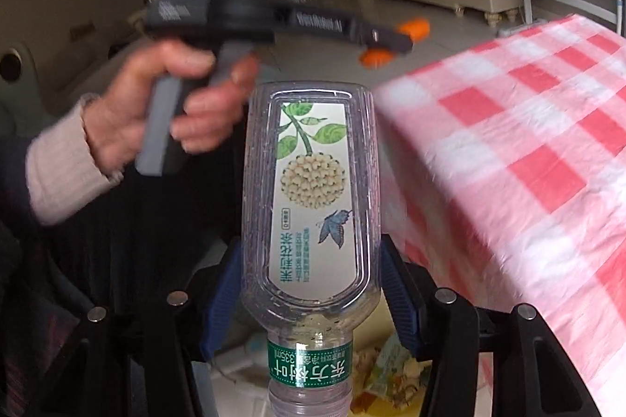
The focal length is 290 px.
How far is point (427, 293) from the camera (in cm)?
7.8
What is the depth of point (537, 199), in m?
0.157
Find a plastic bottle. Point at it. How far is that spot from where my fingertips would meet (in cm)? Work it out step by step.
Where the fingertips would meet: at (313, 250), depth ≈ 12.9 cm
Plastic bottle: at (312, 221), depth ≈ 10.4 cm
Forward = object depth − fingertip depth = 10.4 − 12.9 = -2.5 cm
Right of the fingertips ≈ -0.1 cm
Down from the fingertips ≈ -1.8 cm
Distance = √(forward² + right² + down²) = √((-2.5)² + (-0.1)² + (-1.8)²) = 3.1 cm
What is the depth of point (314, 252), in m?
0.098
